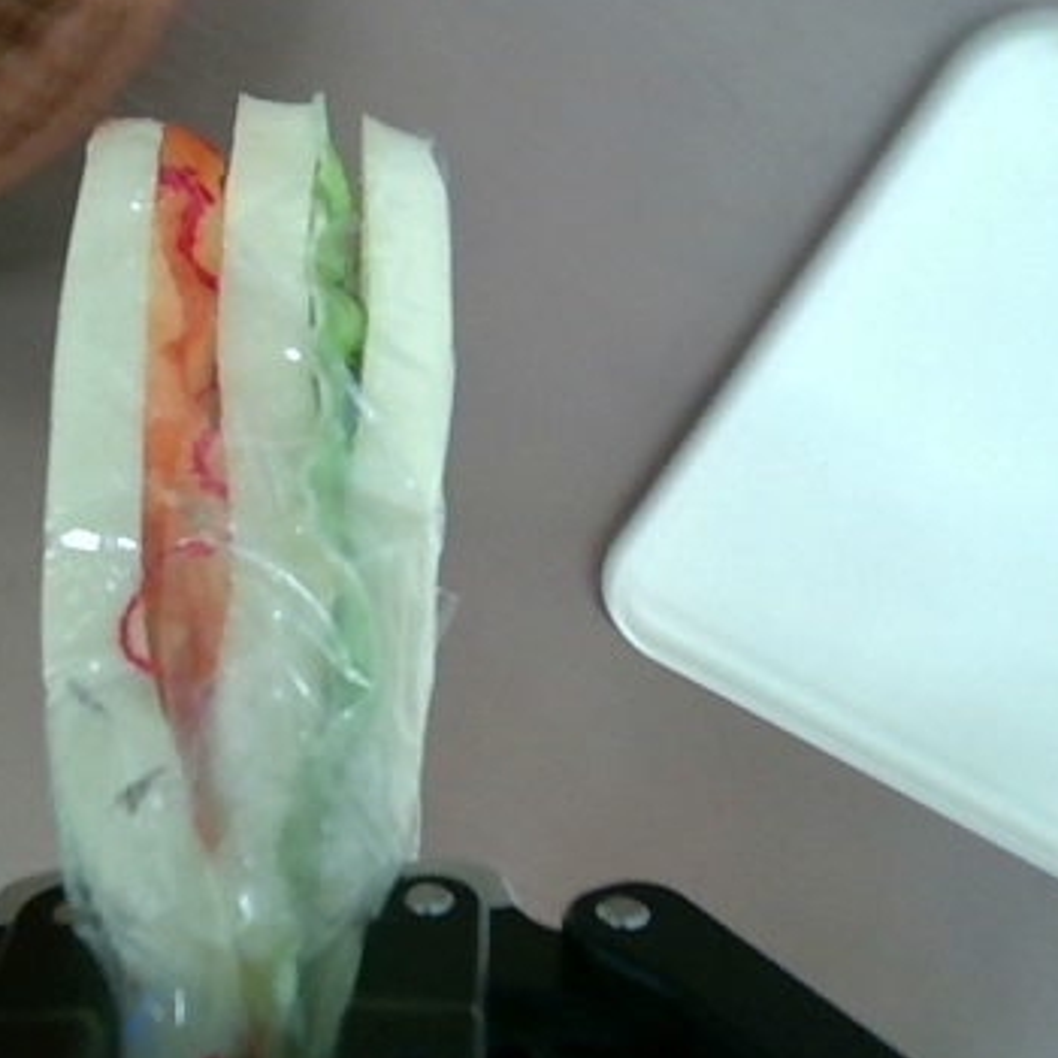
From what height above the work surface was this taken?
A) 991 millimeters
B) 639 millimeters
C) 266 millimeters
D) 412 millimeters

D)

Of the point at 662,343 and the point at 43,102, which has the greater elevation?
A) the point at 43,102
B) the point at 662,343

A)

